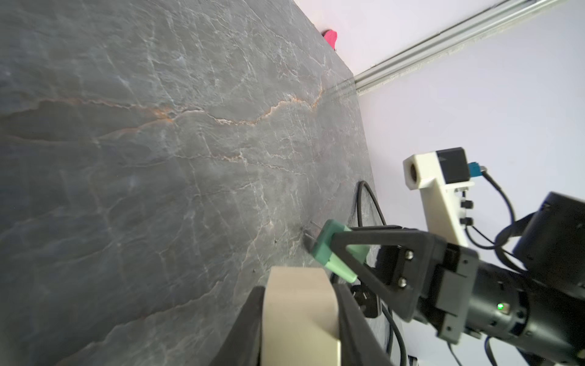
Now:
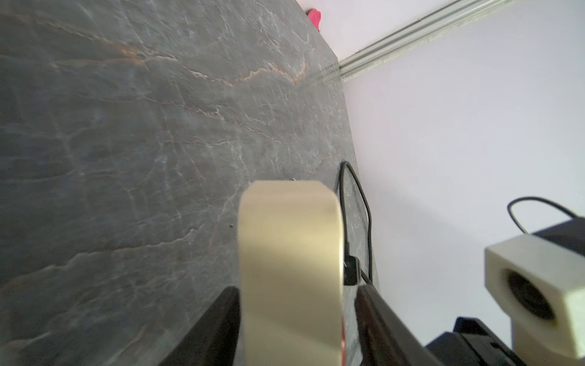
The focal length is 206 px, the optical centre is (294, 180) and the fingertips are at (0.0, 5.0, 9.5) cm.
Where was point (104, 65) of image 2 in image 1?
[139, 131]
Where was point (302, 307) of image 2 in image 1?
out of view
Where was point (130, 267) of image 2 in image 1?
[161, 331]
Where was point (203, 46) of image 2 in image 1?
[227, 92]
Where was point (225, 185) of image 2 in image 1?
[248, 230]
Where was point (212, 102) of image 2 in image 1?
[236, 146]
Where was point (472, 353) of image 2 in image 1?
out of view
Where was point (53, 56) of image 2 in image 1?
[95, 133]
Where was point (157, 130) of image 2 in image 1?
[186, 186]
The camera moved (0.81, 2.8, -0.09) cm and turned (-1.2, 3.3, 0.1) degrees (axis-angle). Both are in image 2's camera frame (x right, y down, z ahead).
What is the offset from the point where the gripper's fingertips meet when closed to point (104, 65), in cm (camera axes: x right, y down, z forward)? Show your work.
In image 1: (139, 131)
Lens distortion: small
Without the rotation = (139, 131) rotated by (1.2, -3.3, -0.1) degrees = (119, 124)
Parallax in y = 124 - 65 = 59 px
Pixels from centre = 124 - 180 = -56 px
Depth = (focal length * move down - pixels from centre * move ahead) / parallax = (206 * 2.8 - (-56) * (-0.09)) / 59 = (576.8 - 5.04) / 59 = 571.76 / 59 = 9.7 cm
Right of the camera: about -9.0 cm
Down from the camera: about -5.1 cm
From the fingertips = (right, down, depth) - fingertips = (-9.0, -5.1, 9.7) - (0.0, 5.0, 9.5) = (-9.0, -10.1, 0.2) cm
Between the fingers? no
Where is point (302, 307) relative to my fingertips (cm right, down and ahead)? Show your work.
In image 1: out of view, so can't triangulate
Depth by eye: about 6.1 cm
Right of the camera: about 0.2 cm
Down from the camera: about 3.5 cm
From the fingertips = (right, down, depth) - fingertips = (0.2, 3.5, 6.1) - (0.0, 5.0, 9.5) = (0.2, -1.5, -3.4) cm
Between the fingers? no
